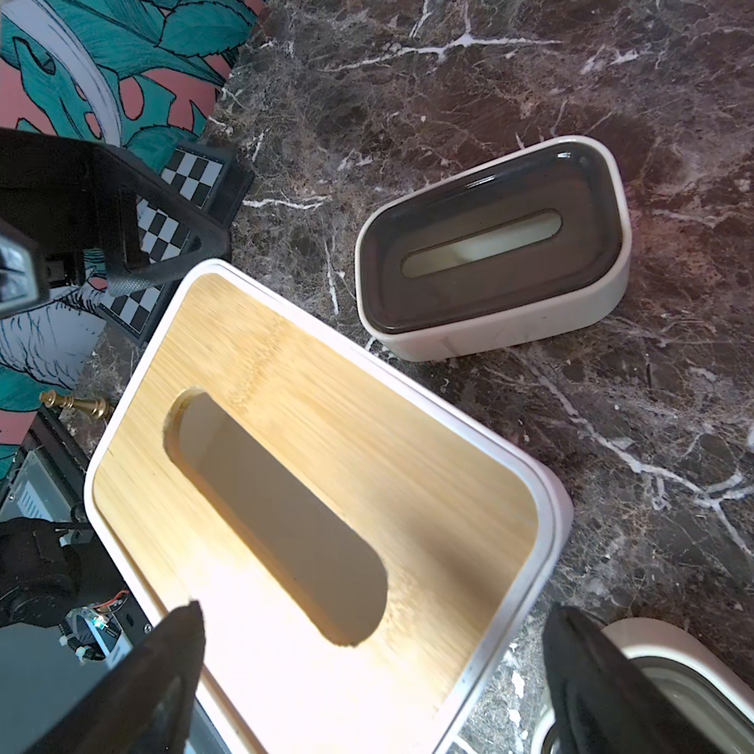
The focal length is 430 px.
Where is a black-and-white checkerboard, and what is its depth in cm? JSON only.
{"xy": [193, 171], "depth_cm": 55.5}
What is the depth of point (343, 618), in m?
0.135
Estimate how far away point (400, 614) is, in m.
0.123
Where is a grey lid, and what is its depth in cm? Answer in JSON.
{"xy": [556, 180], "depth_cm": 30.7}
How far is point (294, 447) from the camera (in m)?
0.151
